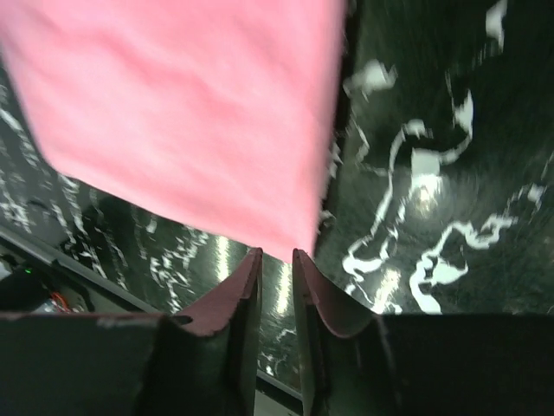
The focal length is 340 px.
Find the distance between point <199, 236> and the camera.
27.0 cm, roughly.
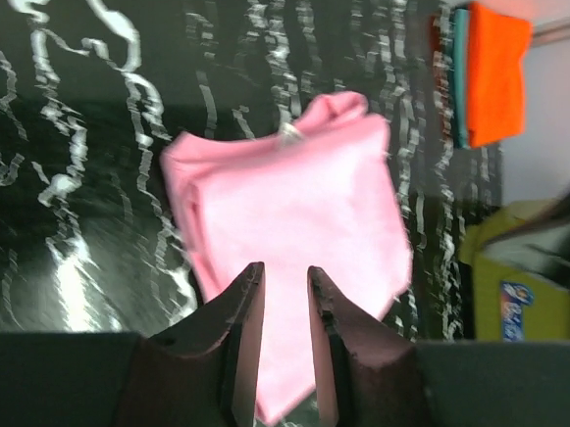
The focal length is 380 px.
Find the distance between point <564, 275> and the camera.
33.1 cm, roughly.
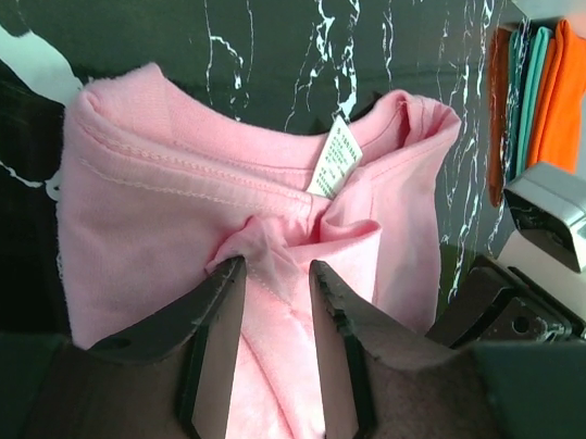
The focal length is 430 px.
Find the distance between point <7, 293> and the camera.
9.8 cm, roughly.
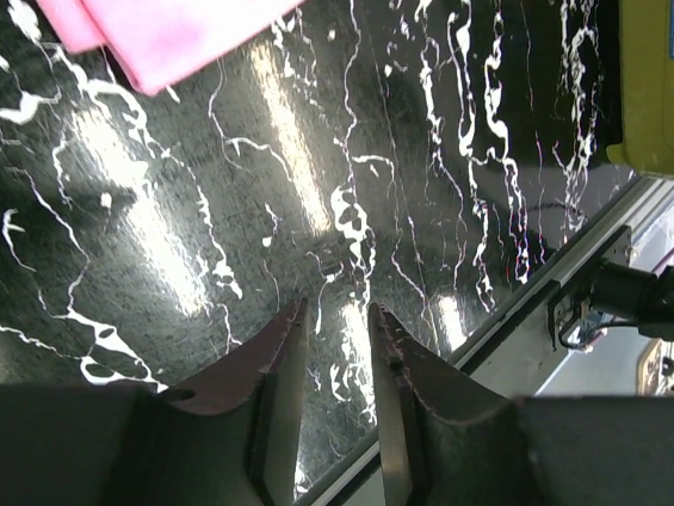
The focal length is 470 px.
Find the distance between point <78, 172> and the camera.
20.6 cm, roughly.
